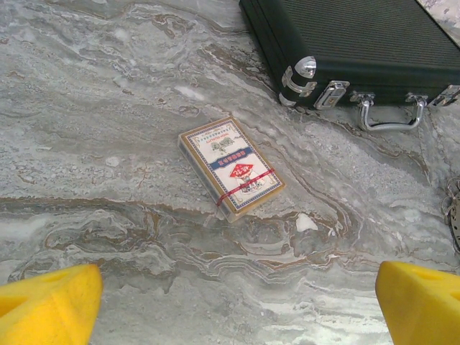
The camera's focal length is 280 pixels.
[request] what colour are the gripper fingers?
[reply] The gripper fingers are bright yellow.
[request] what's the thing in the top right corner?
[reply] a dark hard case with a metal handle
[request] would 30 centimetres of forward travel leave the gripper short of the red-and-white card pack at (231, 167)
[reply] no
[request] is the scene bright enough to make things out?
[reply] Yes, it's brightly lit, though the image is a bit grainy and soft.
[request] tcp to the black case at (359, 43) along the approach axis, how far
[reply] ~29.2 centimetres
